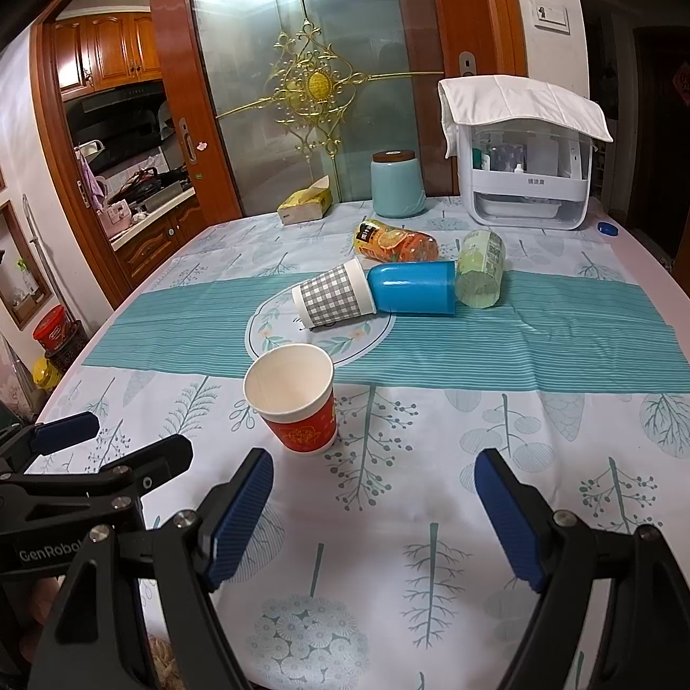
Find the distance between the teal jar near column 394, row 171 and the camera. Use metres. Seen from the camera, the teal jar near column 394, row 171 lies at a depth of 0.552 m.
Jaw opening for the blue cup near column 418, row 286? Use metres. Side to side, the width of the blue cup near column 418, row 286 is about 0.059 m.
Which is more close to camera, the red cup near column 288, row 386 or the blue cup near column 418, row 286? Between the red cup near column 288, row 386 and the blue cup near column 418, row 286, the one that comes first in depth is the red cup.
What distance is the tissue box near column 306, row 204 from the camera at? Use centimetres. The tissue box near column 306, row 204 lies at roughly 65.4 cm from the camera.
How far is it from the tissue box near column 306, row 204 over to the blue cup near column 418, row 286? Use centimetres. The 3D distance between the tissue box near column 306, row 204 and the blue cup near column 418, row 286 comes to 45.7 cm.
